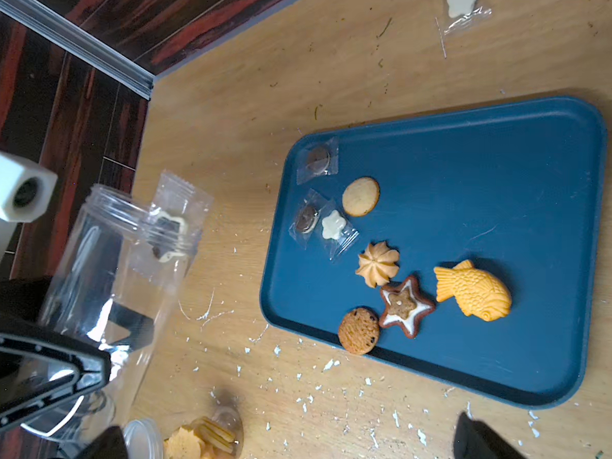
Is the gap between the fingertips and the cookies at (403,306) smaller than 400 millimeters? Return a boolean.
true

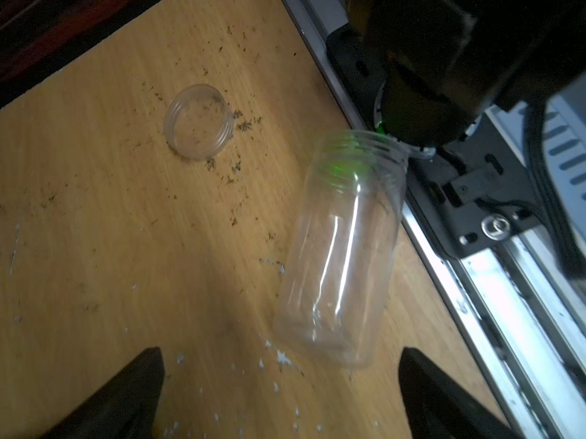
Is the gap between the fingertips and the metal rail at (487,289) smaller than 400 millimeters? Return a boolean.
true

